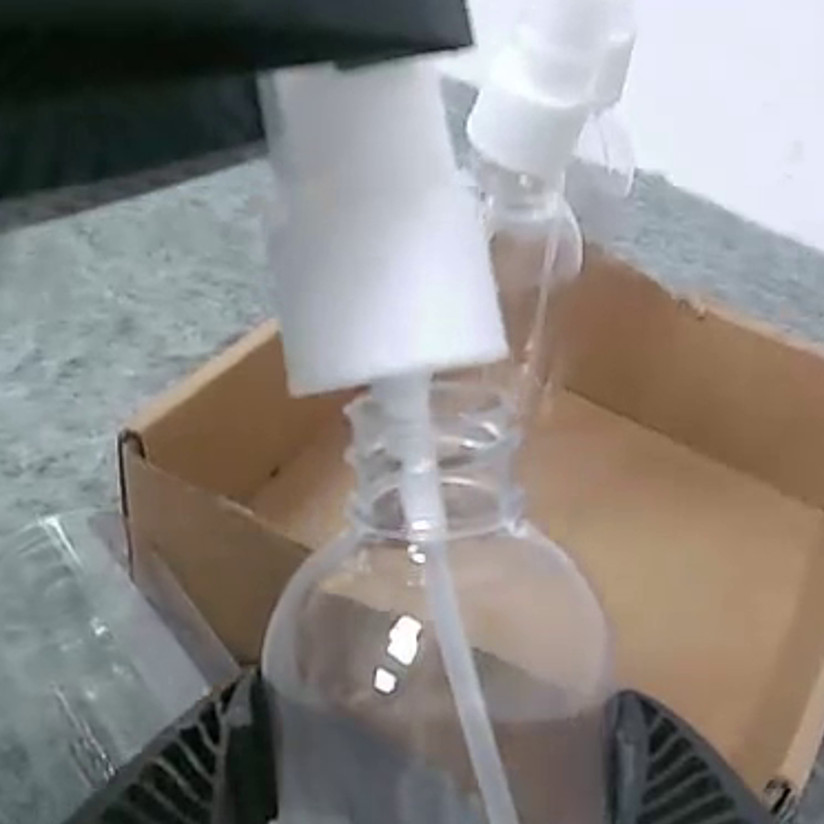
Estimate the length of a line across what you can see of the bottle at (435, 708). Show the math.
Real size ≈ 4.0 cm
Edges: (275, 708), (603, 708)
Size in pixels = 603 − 275 = 328 px
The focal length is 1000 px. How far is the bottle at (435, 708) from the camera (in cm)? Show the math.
Distance = focal length × real size / size in pixels = 1000 × 4.0 / 328 = 12.2 cm
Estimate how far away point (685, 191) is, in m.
0.480
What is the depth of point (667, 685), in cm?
27.0
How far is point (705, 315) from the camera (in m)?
0.306
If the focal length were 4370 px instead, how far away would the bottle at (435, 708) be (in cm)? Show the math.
Distance = focal length × real size / size in pixels = 4370 × 4.0 / 328 = 53.3 cm
